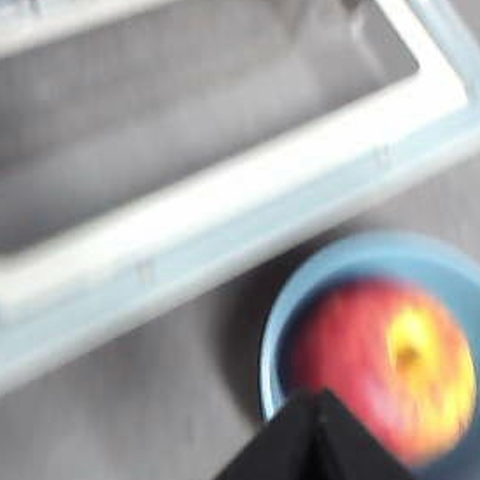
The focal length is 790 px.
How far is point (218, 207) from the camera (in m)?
0.334
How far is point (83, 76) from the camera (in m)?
0.383
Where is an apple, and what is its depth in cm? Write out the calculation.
Pixel: (379, 342)
Endpoints: (313, 306), (471, 416)
Apparent span = √((471 - 313)² + (416 - 306)²) = 193 px
Real span ≈ 7.6 cm
Depth = focal length × real span / apparent span = 790 × 7.6 / 193 = 31.1 cm
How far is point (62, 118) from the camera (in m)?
0.373
